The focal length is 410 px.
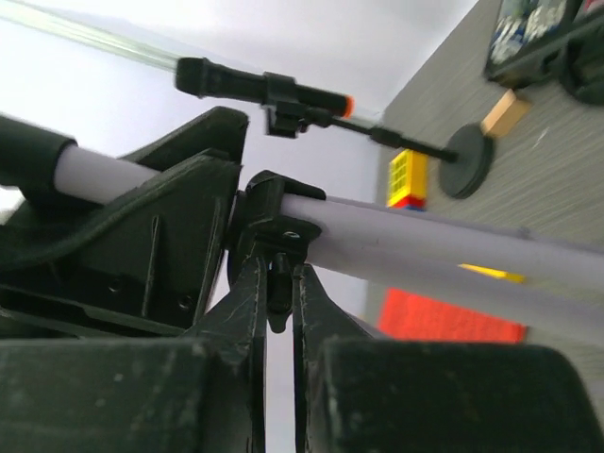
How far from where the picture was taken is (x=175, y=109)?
34.67 inches

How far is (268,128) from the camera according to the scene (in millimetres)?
510

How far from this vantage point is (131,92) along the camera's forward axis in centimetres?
85.9

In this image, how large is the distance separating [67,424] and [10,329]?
9.55 inches

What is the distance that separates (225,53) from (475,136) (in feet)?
1.979

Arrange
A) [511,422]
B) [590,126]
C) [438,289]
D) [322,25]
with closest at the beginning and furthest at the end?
[511,422], [438,289], [590,126], [322,25]

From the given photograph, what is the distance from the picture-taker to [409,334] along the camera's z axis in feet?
2.022

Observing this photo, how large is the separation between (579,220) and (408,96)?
0.526m

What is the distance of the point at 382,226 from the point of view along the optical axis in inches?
5.87

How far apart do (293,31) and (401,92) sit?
0.263m

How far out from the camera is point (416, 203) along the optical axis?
0.669 meters

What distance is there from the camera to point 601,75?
1.245 ft

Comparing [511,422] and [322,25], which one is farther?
[322,25]

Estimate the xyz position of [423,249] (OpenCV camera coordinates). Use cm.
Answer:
(4.5, 0.9, 15.3)

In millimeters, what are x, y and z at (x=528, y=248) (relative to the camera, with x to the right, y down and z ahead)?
(82, 8, 149)

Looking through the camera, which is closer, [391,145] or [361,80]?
[391,145]

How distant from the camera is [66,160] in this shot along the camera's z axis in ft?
0.468

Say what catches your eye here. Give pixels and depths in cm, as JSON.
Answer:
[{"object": "silver leg", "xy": [455, 260], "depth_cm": 15.5}, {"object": "tan block", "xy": [507, 113], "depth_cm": 49.8}]
